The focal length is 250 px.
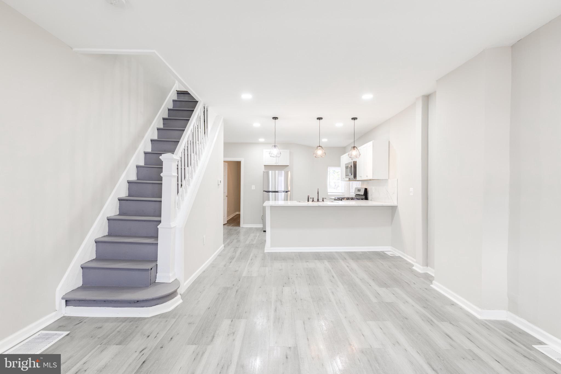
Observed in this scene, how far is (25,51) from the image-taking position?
2.00 meters

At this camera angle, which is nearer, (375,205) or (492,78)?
(492,78)

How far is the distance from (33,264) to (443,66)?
170 inches

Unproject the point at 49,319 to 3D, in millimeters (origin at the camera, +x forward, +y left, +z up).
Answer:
(2191, 2011, -1155)

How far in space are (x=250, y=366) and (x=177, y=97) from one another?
4.62 m

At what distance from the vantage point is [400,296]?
280 cm

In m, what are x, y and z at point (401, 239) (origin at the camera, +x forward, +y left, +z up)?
(4.36, -2.09, -0.91)

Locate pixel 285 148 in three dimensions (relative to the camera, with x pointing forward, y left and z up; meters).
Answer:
(7.51, -0.13, 1.14)

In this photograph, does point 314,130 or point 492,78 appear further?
point 314,130

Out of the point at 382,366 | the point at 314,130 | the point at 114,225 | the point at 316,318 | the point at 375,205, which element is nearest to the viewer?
the point at 382,366

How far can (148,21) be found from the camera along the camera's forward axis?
6.67 feet

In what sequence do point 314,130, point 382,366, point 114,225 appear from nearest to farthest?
1. point 382,366
2. point 114,225
3. point 314,130

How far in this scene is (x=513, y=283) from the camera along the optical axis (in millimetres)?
2283

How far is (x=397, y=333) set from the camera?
2.08 metres

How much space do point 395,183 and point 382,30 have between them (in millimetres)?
3088

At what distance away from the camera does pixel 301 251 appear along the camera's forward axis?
469cm

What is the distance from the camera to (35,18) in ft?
6.61

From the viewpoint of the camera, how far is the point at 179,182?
300 cm

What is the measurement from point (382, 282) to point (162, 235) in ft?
8.82

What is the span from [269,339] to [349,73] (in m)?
2.80

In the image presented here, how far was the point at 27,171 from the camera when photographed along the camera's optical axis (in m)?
2.02

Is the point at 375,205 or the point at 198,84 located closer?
the point at 198,84

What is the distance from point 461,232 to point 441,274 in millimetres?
622
